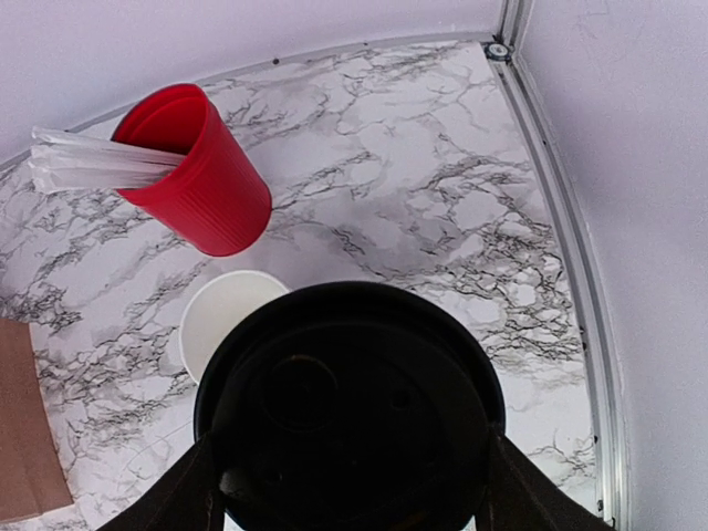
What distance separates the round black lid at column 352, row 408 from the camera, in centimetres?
8.2 cm
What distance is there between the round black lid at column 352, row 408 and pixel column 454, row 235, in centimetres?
30.9 cm
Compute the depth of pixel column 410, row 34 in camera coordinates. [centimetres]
47.6 cm
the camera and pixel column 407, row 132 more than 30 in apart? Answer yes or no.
no
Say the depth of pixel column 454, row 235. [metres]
0.367 m
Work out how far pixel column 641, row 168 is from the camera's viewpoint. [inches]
10.6 in
